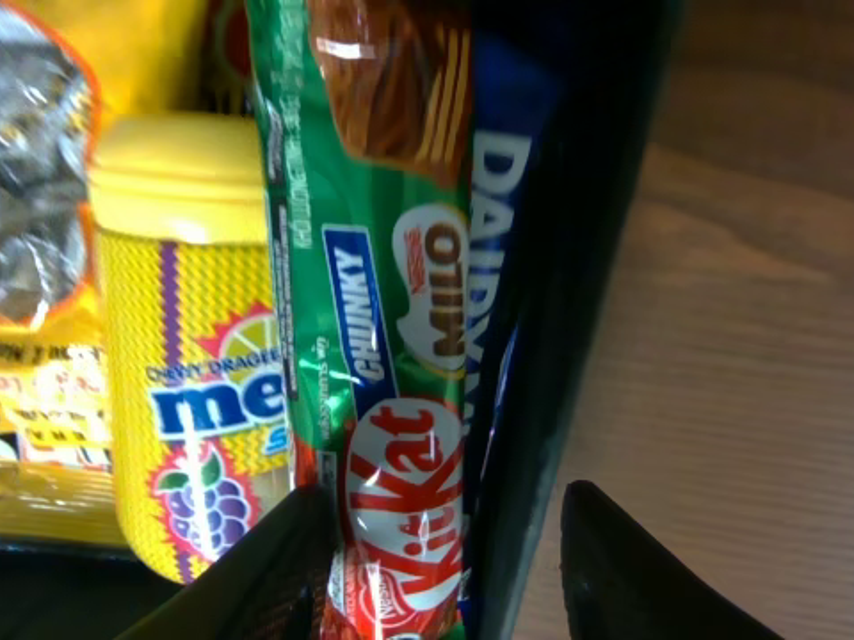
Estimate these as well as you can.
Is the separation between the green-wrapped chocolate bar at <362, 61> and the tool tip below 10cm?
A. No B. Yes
B.
